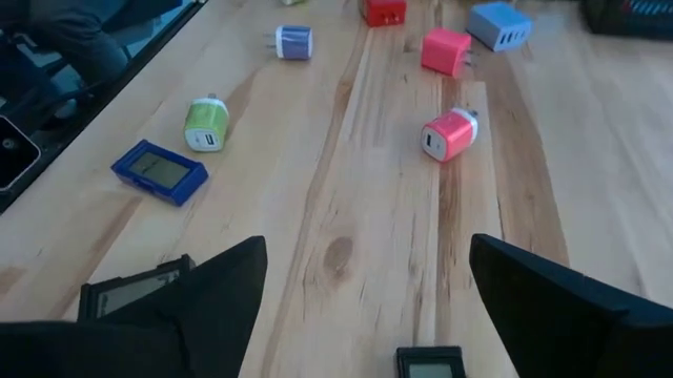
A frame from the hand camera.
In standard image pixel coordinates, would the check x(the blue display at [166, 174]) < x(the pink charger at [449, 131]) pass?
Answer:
yes
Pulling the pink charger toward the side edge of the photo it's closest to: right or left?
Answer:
right
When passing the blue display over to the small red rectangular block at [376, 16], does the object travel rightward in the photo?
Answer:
yes
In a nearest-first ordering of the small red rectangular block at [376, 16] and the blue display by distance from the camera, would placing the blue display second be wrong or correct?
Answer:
wrong
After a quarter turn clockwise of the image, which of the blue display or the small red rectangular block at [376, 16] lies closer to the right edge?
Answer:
the small red rectangular block
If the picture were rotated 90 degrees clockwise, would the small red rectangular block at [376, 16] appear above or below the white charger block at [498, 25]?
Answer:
above
